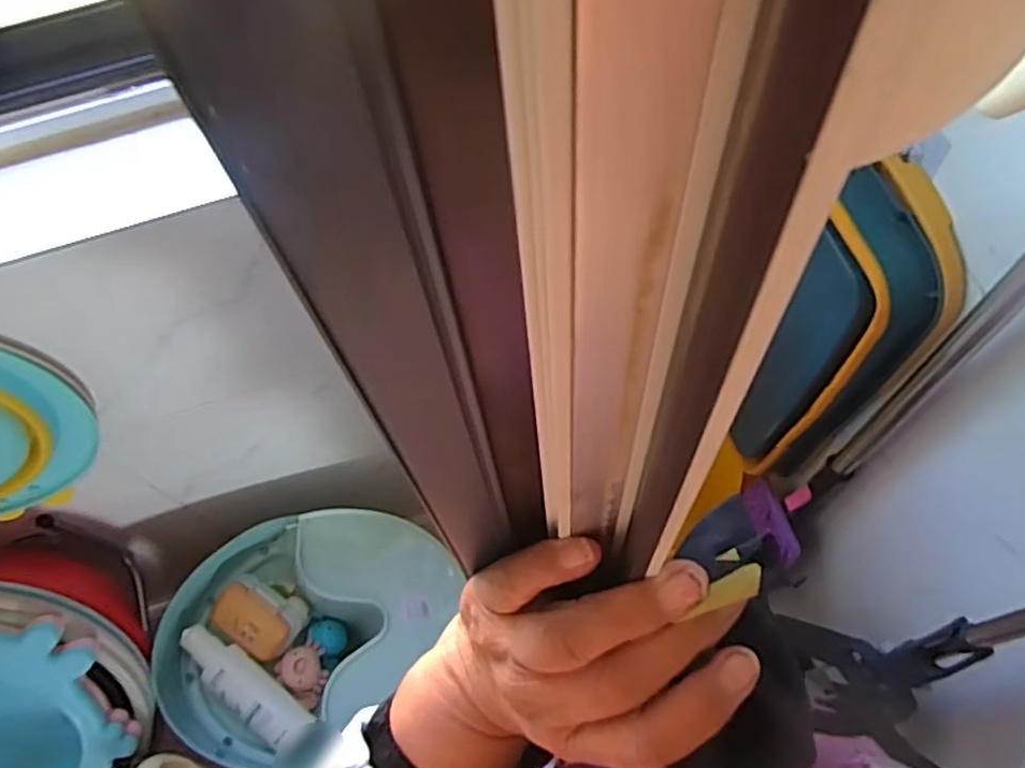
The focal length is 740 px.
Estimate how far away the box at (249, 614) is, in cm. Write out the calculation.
Endpoints: (218, 593), (292, 642)
Real span ≈ 13.2 cm
Span in the image = sqrt((292 - 218)^2 + (642 - 593)^2) = 89 px
Depth = focal length * real span / span in the image = 740 * 13.2 / 89 = 109.8 cm
